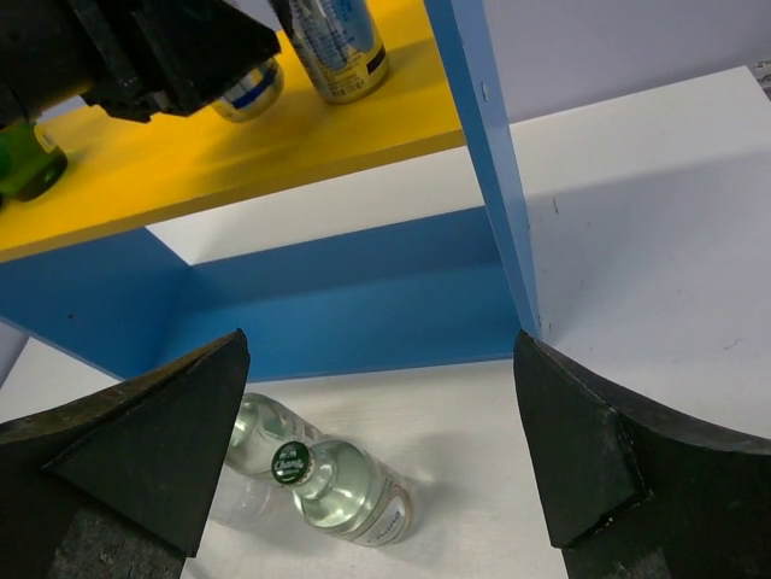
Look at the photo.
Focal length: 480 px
<question>Before grasping the yellow board at pixel (241, 151), does the gripper need to go left?
A: Yes B: No</question>
<answer>A</answer>
<question>By how much should the gripper move forward to bring its tips level with the yellow board at pixel (241, 151)?
A: 19.3 centimeters B: 8.8 centimeters C: 13.0 centimeters D: 28.6 centimeters</question>
<answer>A</answer>
